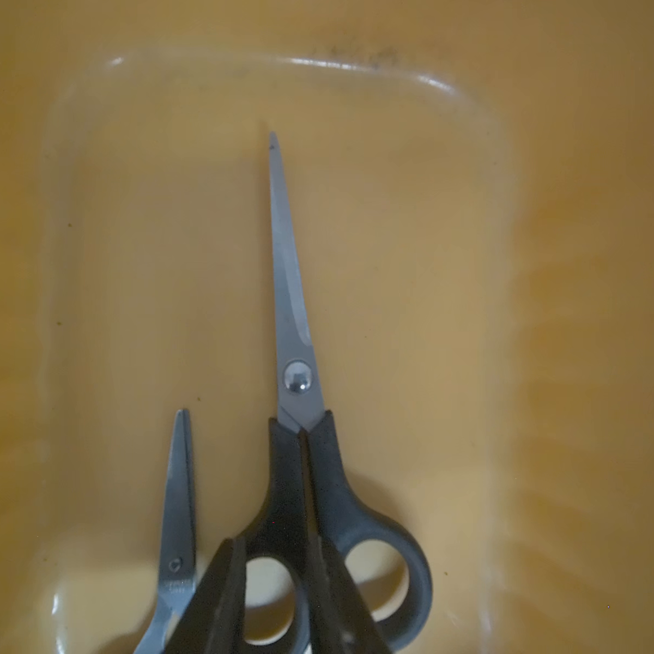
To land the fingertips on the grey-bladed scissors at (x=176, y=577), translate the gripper 29 millimeters to the left, 9 millimeters down and 3 millimeters back.
